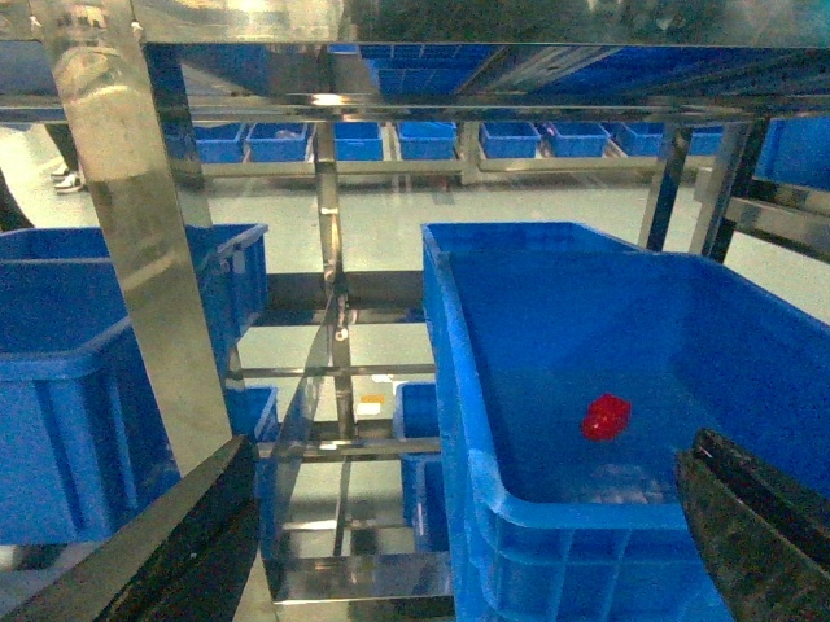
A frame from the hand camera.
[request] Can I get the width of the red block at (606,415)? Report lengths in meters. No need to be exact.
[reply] ~0.05 meters
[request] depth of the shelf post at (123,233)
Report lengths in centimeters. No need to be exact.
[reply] ~23 centimeters
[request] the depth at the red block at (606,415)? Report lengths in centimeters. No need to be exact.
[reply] ~56 centimeters
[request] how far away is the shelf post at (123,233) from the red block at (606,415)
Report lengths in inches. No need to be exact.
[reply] ~19 inches
